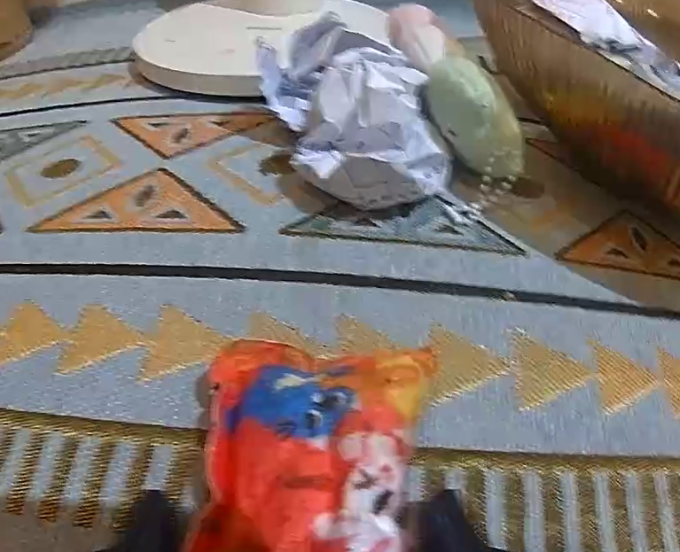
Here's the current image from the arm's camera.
The camera is separated from pixel (325,348) by 6.1in.
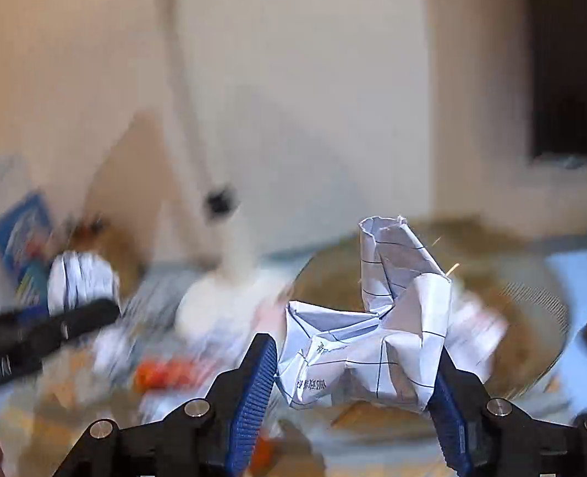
The camera is separated from pixel (435,143) by 15.7in.
